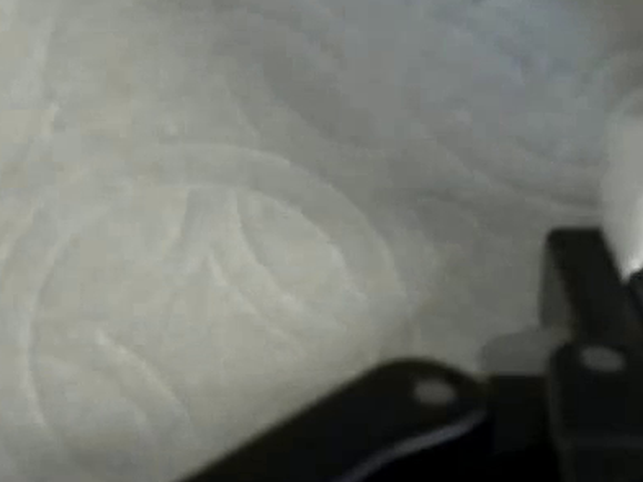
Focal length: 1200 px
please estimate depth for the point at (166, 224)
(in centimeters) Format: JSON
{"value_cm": 17.1}
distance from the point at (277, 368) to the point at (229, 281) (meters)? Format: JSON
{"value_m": 0.014}
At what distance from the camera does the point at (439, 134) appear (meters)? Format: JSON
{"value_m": 0.161}
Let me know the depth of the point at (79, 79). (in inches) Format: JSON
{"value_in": 6.5}
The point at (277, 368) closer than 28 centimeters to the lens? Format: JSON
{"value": true}
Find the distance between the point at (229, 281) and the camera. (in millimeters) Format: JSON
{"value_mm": 172}
